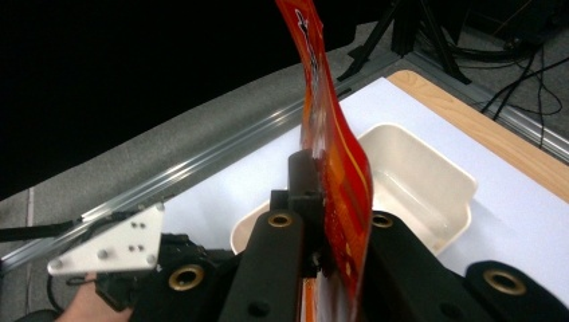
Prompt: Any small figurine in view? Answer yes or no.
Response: No

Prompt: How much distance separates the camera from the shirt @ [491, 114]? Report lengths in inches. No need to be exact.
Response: I can't find the shirt in this picture.

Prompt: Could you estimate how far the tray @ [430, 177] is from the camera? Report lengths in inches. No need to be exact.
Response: About 13 inches from the camera.

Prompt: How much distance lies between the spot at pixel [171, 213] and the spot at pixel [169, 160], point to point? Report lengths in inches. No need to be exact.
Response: Roughly 39 inches.

